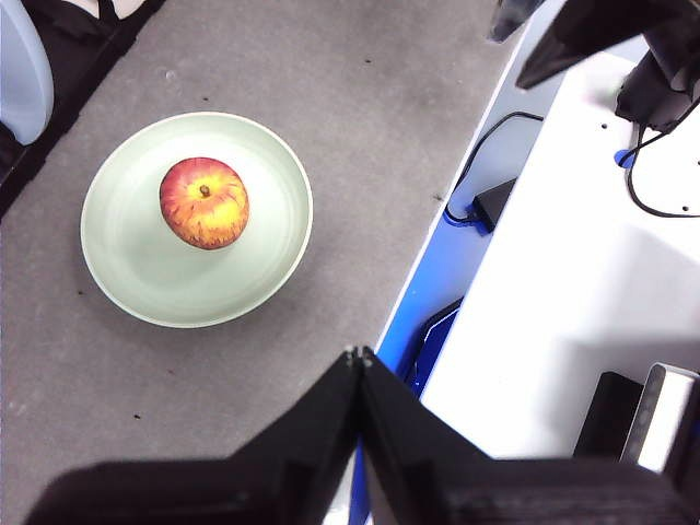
If both were moved onto an empty tray, which would take up more of its surface, the apple or the green plate at column 171, row 283?
The green plate
Which item needs only a narrow doorway for the arm to carry it through, the green plate at column 171, row 283 or the apple?
The apple
For someone standing behind the camera and looking the same way, is the green plate at column 171, row 283 to their left or right?
Left
To move the apple farther from the frame's centre, would a left or right pan of the camera help?
Right
